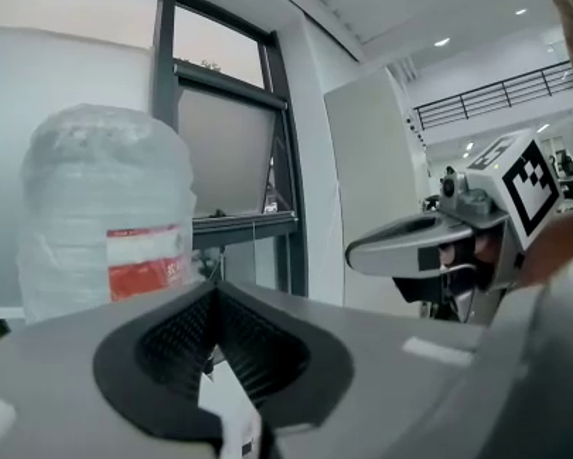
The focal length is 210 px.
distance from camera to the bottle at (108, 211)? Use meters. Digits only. 0.175
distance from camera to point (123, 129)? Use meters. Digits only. 0.180
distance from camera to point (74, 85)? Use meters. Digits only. 0.436
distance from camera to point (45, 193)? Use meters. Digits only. 0.133
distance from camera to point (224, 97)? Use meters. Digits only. 1.045
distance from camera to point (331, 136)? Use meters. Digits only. 1.268
